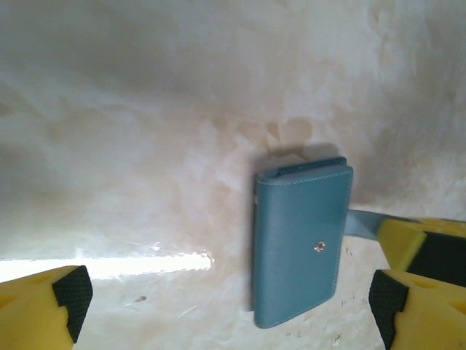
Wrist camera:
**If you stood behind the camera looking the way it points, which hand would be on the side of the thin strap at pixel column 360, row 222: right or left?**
Right

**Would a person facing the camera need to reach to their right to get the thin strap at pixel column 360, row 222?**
No

